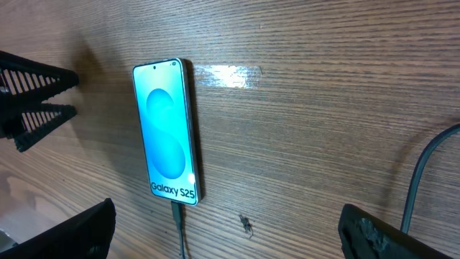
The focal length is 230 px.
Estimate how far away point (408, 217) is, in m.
0.150
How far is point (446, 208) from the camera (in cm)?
14.2
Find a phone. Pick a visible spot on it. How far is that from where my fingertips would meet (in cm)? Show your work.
Where the fingertips would meet: pixel (227, 214), depth ≈ 9.5 cm
Phone: pixel (160, 75), depth ≈ 22.3 cm
Ahead = object depth - fingertip depth = 22.3 - 9.5 = 12.8 cm
Right of the fingertips ≈ -6.4 cm
Down from the fingertips ≈ -8.6 cm
Distance = √(ahead² + right² + down²) = √(12.8² + (-6.4)² + (-8.6)²) = 16.7 cm
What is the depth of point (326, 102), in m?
0.164
